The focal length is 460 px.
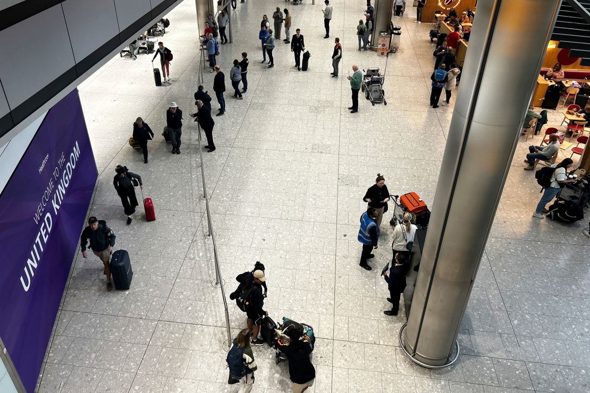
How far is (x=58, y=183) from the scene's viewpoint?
8.70 meters

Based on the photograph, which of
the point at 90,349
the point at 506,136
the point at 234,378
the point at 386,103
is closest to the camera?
the point at 506,136

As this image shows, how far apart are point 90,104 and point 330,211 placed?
9.70 meters

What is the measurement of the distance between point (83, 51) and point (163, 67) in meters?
10.7

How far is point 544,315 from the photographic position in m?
8.05

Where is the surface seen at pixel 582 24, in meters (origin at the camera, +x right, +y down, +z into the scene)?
(8.25, -4.93, 13.14)

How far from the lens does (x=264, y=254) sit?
9.18m

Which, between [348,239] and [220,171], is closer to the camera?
[348,239]

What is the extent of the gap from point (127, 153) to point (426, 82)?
1131 centimetres

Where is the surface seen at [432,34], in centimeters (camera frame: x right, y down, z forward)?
(654, -770, 2181)

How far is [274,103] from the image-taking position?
15.6 meters

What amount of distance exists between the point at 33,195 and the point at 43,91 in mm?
2393

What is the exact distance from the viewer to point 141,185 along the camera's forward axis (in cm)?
995

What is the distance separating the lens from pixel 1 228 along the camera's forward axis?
622cm

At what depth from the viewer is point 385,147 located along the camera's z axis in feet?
43.0

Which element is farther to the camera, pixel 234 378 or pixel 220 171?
pixel 220 171

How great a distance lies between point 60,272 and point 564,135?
45.9 ft

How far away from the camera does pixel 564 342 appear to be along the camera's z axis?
7.58m

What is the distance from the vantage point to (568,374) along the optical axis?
278 inches

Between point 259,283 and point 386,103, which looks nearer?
point 259,283

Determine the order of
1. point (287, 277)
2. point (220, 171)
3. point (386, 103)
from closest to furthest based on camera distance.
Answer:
point (287, 277) < point (220, 171) < point (386, 103)

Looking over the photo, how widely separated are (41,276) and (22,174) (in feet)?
5.55

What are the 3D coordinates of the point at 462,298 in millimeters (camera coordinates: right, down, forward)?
(2358, 1439, 6445)
